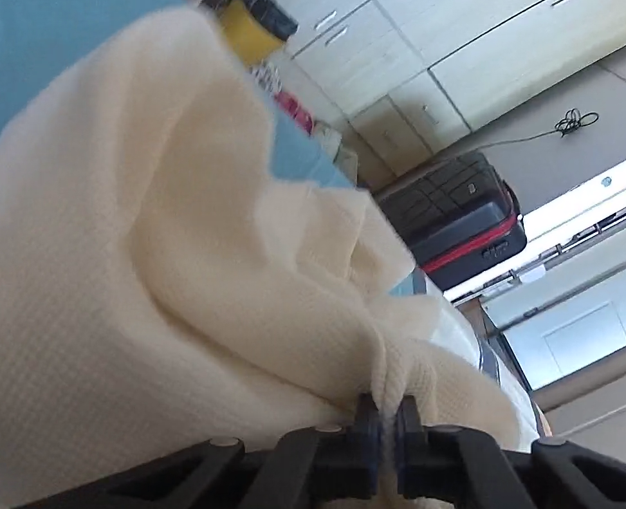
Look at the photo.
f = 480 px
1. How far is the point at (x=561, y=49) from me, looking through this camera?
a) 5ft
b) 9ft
a
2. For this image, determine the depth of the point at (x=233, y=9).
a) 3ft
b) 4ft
b
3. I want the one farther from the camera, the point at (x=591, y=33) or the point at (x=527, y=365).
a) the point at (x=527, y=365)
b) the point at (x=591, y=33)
a
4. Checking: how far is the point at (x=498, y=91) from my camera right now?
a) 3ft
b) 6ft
b
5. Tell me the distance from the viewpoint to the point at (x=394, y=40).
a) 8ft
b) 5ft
b
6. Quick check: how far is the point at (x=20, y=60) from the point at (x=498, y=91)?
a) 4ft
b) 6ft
b
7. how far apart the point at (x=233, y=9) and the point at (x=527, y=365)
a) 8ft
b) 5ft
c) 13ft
a
